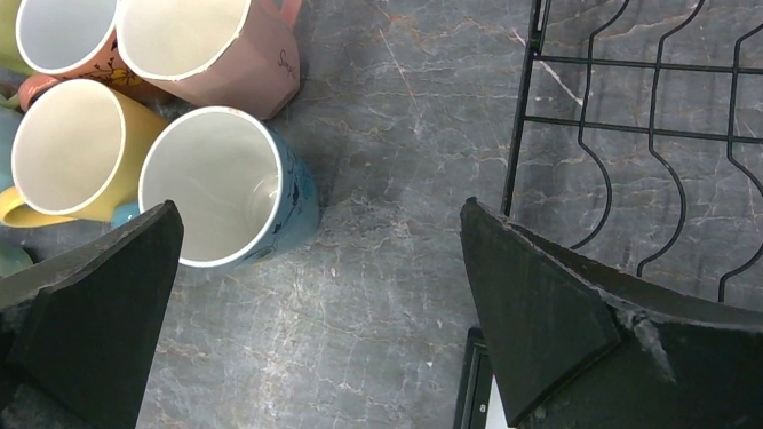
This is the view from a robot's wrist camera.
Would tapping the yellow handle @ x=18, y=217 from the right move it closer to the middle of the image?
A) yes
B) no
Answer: B) no
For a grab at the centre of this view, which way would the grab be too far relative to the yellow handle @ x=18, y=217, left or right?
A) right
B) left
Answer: A) right
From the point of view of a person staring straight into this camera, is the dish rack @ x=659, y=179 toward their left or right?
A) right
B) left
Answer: B) left
